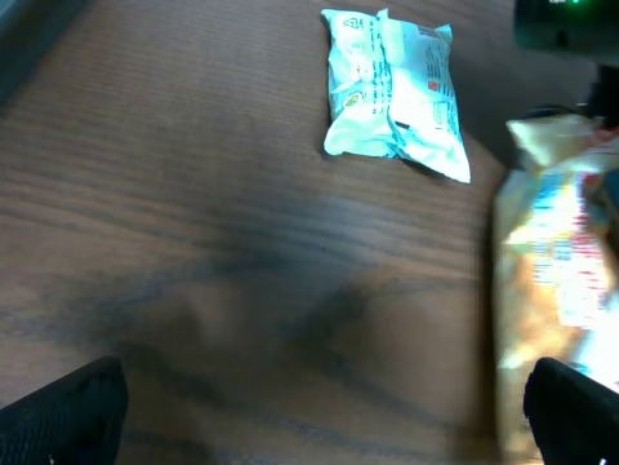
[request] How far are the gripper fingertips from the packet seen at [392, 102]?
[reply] 0.176m
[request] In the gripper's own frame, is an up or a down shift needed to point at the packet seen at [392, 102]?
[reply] up
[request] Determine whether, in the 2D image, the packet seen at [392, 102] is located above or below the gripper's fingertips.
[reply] above
